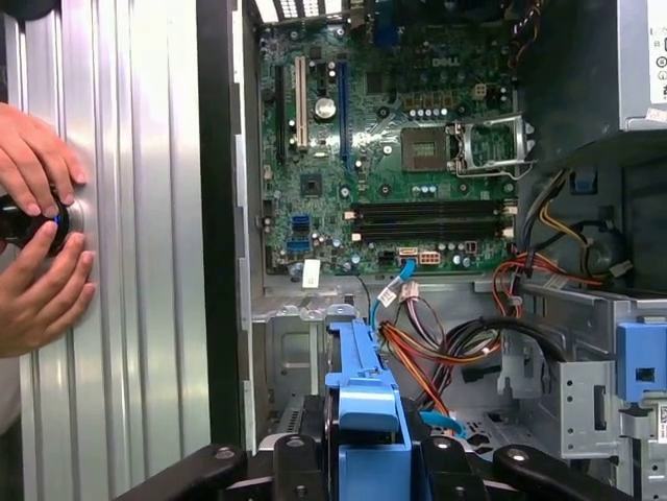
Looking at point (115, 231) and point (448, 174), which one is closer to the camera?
point (448, 174)

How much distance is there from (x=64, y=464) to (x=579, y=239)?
56.4cm

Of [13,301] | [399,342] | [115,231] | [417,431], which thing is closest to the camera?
[417,431]

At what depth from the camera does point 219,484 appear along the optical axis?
96 millimetres

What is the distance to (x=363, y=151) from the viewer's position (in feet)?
1.330

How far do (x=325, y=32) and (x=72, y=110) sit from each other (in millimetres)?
280

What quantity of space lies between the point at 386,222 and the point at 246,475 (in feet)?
1.047

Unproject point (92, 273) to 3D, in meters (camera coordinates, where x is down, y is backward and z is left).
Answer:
(0.019, -0.438, 0.258)

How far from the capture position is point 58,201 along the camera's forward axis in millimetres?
412

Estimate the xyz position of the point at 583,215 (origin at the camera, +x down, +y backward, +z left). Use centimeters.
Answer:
(-4.0, -40.6, -24.8)

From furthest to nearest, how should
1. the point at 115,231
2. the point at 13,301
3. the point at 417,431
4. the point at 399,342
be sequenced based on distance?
the point at 115,231 > the point at 13,301 > the point at 399,342 > the point at 417,431

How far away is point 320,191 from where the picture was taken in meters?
0.406

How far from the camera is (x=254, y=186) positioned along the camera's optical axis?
388 mm

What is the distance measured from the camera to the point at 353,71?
40.4 centimetres

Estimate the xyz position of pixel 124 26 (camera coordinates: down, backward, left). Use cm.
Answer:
(-24.1, -42.8, 22.0)

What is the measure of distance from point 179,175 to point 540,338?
0.374 metres

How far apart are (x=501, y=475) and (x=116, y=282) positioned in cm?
43.2

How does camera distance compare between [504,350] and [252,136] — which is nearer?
[504,350]

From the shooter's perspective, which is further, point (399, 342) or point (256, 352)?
point (256, 352)

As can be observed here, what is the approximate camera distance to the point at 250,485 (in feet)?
0.321

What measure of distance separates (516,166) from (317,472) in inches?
14.12

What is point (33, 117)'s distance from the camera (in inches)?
16.70

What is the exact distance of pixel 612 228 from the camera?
401 mm
